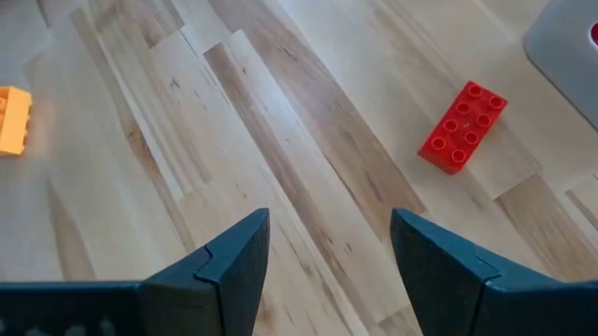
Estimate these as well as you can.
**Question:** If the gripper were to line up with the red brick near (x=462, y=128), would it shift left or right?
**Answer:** Right

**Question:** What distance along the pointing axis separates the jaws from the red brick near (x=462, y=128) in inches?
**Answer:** 4.8 inches

